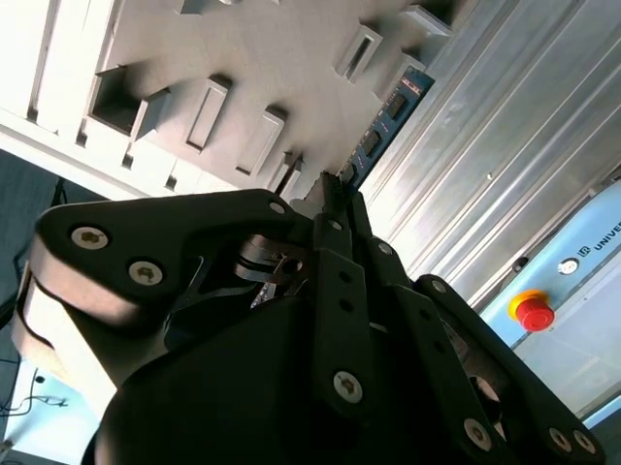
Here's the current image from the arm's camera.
deeper object, the surface at (303,48) vs the surface at (434,249):
surface at (434,249)
camera-to-surface at (598,202) distance (millimeters):
302
Euclidean distance the surface at (598,202) to the surface at (135,52) (millimeters):
373
direct distance the surface at (434,249)–the surface at (303,48) (millimeters):
214
line length the surface at (449,231) to the surface at (302,117) (millimeters):
171
far object the surface at (36,38) vs the surface at (449,231):
surface at (449,231)
the surface at (302,117) distance to camera (millimeters):
299
the surface at (135,52) depth (millimeters):
277
